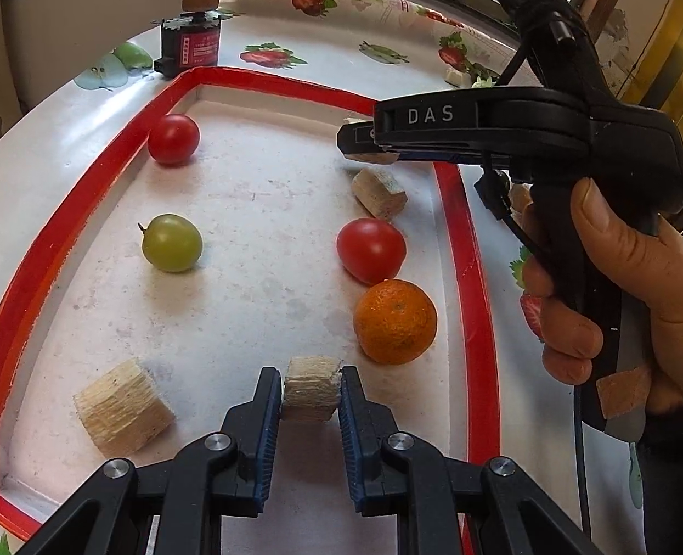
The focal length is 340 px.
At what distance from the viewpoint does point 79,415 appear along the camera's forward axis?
0.253ft

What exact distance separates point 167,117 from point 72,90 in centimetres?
13.6

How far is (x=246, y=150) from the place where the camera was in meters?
0.207

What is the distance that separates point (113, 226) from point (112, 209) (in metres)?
0.013

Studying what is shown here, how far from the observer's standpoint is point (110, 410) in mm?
83

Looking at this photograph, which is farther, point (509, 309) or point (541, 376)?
point (509, 309)

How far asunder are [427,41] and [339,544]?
0.670 m

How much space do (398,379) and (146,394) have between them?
0.107 metres

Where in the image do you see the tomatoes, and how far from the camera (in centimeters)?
[371, 250], 15.6 centimeters

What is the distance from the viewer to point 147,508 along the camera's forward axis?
2.22 inches

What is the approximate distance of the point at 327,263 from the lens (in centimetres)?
17.4

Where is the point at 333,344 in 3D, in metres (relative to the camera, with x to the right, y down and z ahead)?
(-0.003, 0.030, 0.150)

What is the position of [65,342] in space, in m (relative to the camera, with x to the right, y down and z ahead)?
(-0.121, 0.028, 0.110)

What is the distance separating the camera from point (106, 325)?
0.121m

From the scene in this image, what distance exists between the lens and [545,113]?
0.080 metres

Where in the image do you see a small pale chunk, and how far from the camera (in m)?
(312, 388), 0.112 m

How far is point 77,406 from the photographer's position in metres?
0.079

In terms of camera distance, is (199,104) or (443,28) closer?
(199,104)

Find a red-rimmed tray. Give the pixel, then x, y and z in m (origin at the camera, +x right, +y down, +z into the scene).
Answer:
(473,281), at (0.069, 0.002, 0.169)

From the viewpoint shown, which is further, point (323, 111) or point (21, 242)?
point (323, 111)
